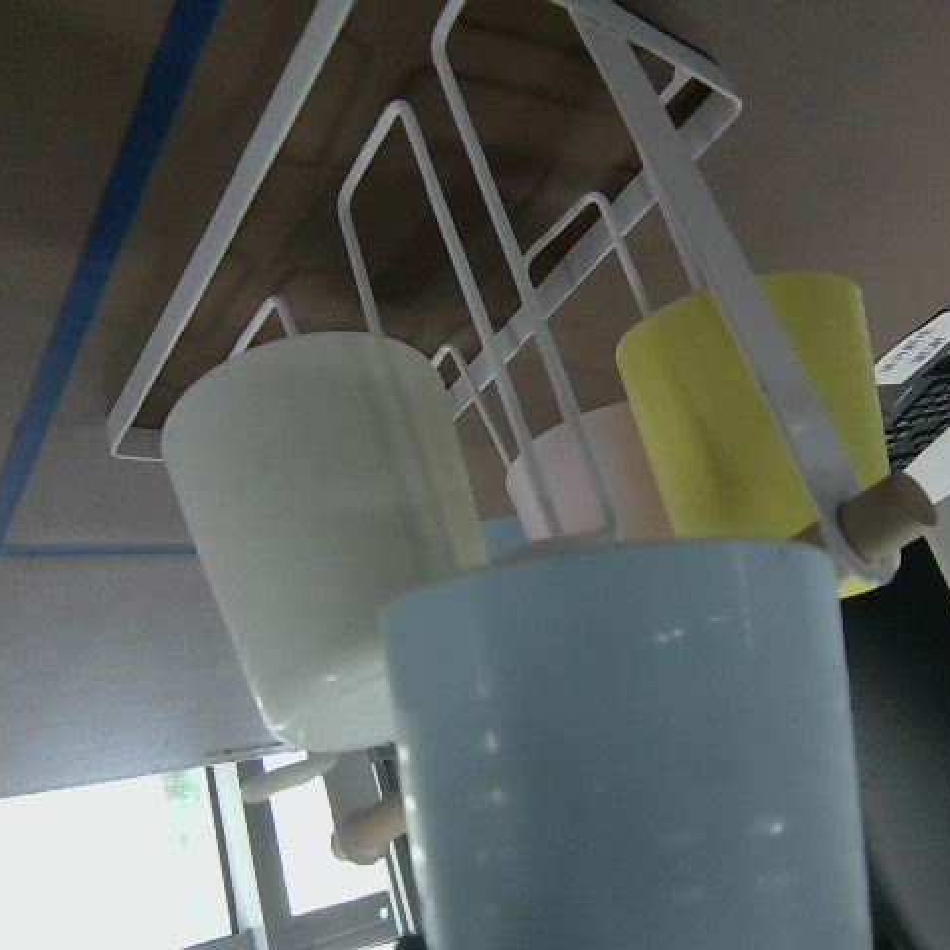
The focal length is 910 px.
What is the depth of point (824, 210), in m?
0.382
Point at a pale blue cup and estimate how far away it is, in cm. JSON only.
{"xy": [628, 747], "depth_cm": 11.7}
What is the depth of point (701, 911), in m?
0.115
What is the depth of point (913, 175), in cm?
38.0
